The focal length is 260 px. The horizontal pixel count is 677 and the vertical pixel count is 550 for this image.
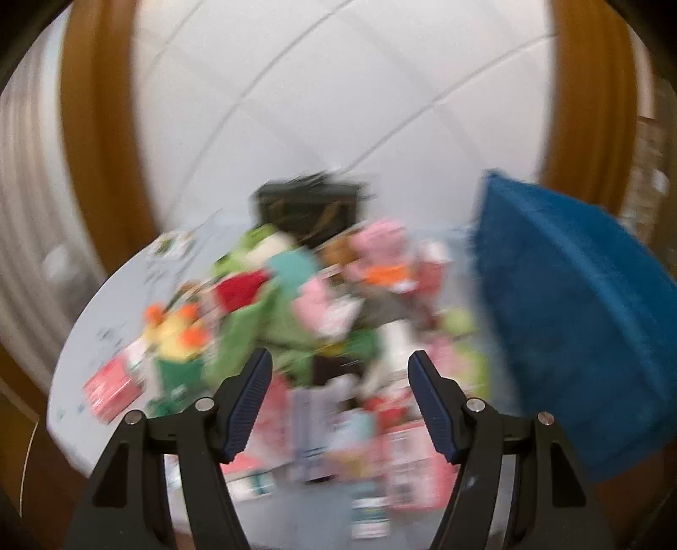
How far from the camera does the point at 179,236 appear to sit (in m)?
0.733

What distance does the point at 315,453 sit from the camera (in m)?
0.253

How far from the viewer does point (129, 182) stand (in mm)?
631

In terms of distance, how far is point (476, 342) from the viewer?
45.0cm

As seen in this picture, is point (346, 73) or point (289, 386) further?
point (346, 73)

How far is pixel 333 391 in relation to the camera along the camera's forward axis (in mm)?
295

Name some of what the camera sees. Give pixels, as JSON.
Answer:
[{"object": "blue bin", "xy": [571, 296]}]

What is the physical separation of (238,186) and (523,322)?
33.36 inches

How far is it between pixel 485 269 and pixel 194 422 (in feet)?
1.748

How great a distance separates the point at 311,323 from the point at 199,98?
30.68 inches

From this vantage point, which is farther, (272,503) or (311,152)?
(311,152)

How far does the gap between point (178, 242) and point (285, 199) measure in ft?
1.341

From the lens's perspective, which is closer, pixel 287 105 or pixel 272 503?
pixel 272 503

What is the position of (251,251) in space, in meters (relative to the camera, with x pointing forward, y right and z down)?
(0.535, -0.185, -0.074)

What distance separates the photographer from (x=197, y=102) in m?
0.577

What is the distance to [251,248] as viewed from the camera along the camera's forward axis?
539 mm

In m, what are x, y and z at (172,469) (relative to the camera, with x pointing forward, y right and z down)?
(0.252, -0.244, 0.271)

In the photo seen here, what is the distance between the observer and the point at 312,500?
0.831 ft
